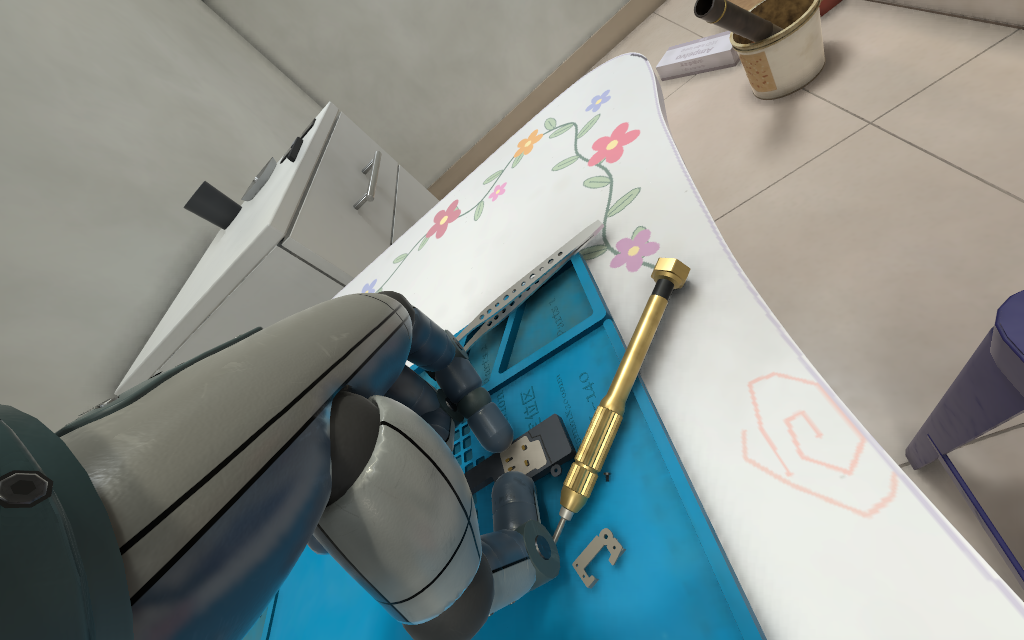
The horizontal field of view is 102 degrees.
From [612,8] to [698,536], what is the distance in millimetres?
2084

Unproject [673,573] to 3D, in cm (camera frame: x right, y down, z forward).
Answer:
(4.5, 7.1, 11.6)

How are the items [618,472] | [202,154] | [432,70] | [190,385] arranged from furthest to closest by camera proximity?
[432,70]
[202,154]
[618,472]
[190,385]

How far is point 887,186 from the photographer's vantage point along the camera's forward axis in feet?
2.53

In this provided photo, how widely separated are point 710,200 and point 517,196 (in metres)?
0.90

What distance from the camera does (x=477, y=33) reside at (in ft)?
5.48

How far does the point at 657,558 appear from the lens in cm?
12.0

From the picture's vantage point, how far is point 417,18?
160.7 centimetres

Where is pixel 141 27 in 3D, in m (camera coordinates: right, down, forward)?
(-1.028, -0.812, 1.149)

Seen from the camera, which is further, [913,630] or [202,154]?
[202,154]

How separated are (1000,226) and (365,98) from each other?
1953 mm

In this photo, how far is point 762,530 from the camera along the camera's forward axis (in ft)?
0.36

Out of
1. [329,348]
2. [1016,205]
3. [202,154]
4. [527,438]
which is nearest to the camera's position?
[329,348]

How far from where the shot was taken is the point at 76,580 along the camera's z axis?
1.47 inches

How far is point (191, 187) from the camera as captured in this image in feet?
3.21

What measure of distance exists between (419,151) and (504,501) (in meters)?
2.06

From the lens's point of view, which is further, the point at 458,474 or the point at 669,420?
the point at 669,420

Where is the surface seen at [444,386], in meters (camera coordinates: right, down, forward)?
(-0.027, 0.026, 0.164)

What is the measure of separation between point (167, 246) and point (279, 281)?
519 mm

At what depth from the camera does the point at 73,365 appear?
620 mm

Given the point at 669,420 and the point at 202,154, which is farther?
the point at 202,154

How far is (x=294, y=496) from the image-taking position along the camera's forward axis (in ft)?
0.20

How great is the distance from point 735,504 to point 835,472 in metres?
0.03
